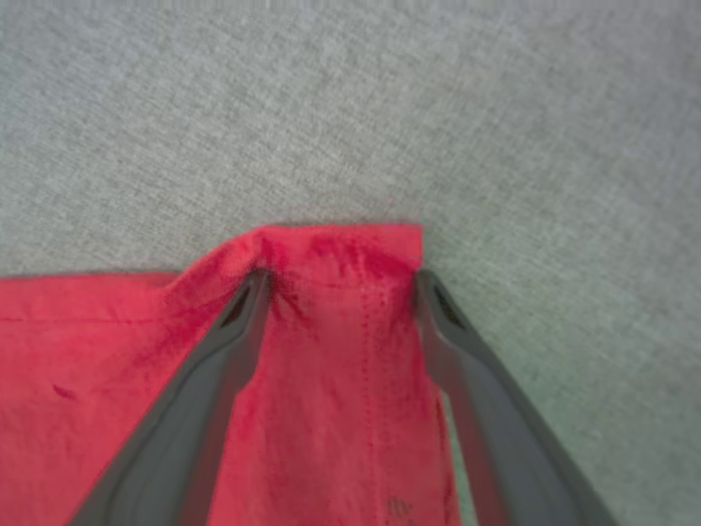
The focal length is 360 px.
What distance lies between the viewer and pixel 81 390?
93mm

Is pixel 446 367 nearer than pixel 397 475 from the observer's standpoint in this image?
Yes

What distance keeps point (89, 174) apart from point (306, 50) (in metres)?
0.065

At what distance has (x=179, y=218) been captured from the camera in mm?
91

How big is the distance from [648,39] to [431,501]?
13.7cm

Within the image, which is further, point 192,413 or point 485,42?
point 485,42

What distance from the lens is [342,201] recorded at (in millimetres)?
90

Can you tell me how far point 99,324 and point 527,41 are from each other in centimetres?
13.3

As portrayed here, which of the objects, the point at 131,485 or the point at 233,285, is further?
the point at 233,285

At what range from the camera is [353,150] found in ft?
0.291

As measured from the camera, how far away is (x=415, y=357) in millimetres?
96

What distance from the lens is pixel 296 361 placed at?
0.316 ft

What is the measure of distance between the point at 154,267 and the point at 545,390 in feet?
0.362

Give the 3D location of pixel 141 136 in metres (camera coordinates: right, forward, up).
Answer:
(-0.054, 0.088, 0.032)

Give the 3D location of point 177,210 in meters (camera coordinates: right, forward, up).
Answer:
(-0.045, 0.090, 0.014)

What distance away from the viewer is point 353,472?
10.0cm

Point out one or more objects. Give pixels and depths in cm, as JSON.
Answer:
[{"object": "garment", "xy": [336, 351], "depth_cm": 9.5}]

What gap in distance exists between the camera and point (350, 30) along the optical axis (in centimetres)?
8.6
